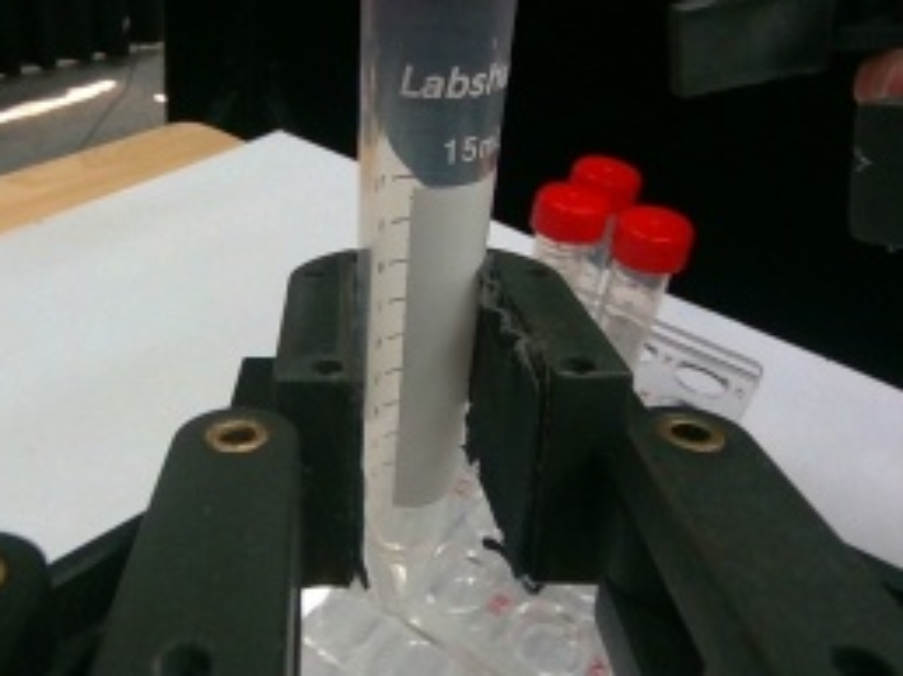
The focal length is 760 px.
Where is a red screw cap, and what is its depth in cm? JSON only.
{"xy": [572, 211], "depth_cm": 21.7}
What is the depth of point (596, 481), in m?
0.068
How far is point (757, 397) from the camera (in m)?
0.355
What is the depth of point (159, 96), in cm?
219.7
